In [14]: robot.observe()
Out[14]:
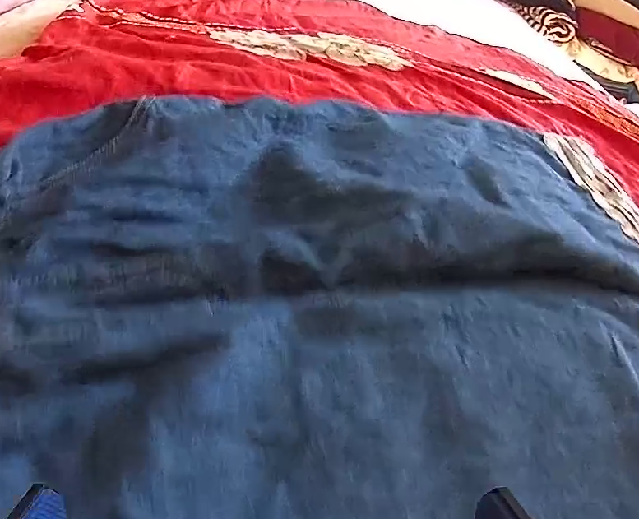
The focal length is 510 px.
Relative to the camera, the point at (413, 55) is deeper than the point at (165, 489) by 42 cm.
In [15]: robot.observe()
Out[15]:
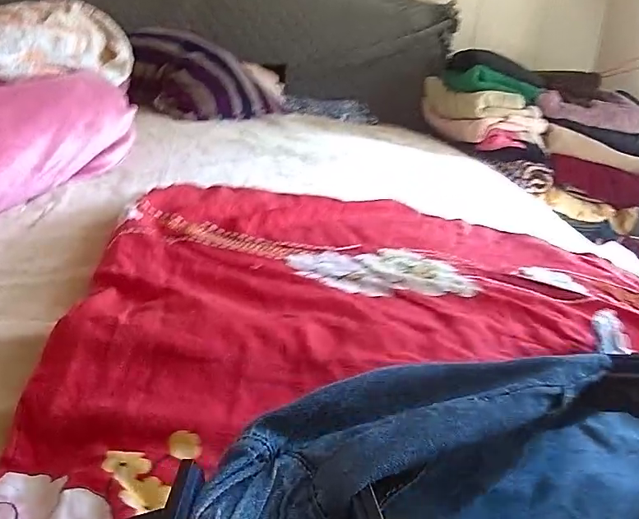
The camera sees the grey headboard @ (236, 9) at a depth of 187 cm.
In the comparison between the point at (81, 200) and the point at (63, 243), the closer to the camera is the point at (63, 243).
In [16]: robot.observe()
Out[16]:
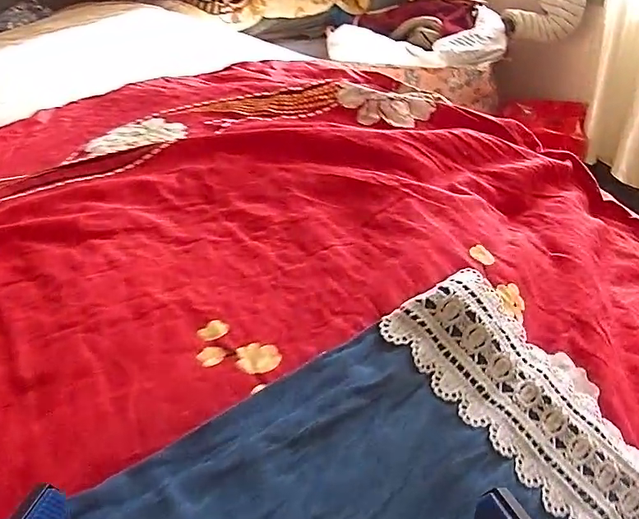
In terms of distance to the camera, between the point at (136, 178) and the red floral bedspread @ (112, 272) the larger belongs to the point at (136, 178).
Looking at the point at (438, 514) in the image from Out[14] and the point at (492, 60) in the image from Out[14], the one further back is the point at (492, 60) in the image from Out[14].
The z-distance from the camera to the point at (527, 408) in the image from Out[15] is 14 cm.
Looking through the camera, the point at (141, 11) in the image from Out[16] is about 117 cm away.
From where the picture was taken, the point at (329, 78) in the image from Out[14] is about 39 cm away.
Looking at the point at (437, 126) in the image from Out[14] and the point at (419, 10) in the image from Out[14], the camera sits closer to the point at (437, 126) in the image from Out[14].
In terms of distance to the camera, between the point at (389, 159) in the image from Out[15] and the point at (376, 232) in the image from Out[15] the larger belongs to the point at (389, 159) in the image from Out[15].
